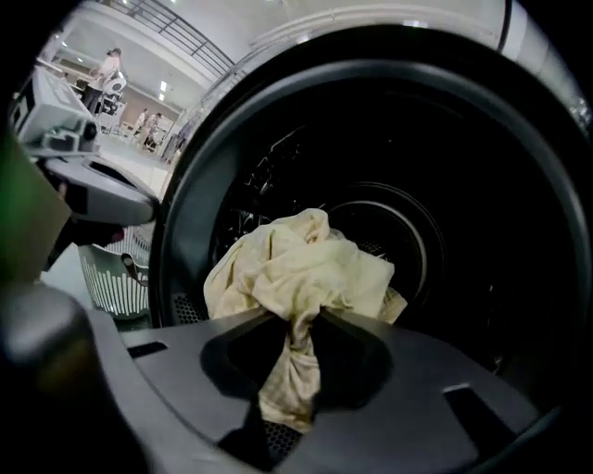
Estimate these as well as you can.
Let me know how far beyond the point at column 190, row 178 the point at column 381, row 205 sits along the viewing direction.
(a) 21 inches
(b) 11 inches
b
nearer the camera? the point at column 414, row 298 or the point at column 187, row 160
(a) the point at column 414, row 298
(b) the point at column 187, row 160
b
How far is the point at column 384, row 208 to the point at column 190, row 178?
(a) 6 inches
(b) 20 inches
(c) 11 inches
b
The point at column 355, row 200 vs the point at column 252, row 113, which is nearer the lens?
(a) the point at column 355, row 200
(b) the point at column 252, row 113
b
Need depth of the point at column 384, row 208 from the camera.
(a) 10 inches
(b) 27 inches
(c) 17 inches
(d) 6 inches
c
